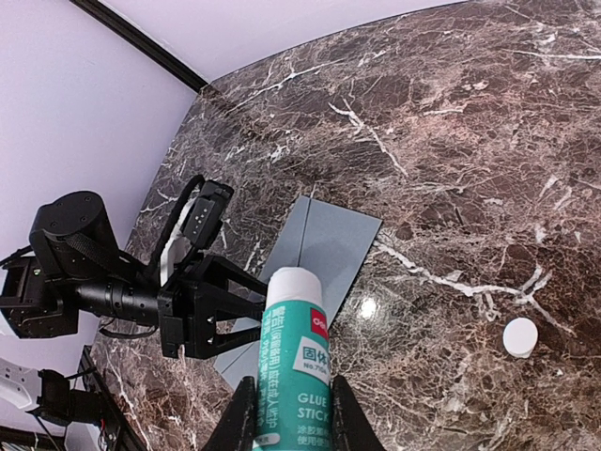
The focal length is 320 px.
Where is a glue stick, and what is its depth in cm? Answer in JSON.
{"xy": [293, 403], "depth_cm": 7.6}
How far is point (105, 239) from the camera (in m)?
0.235
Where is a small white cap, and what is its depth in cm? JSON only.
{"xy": [520, 335], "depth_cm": 15.6}
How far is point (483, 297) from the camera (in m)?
0.201
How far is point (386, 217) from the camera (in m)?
0.281
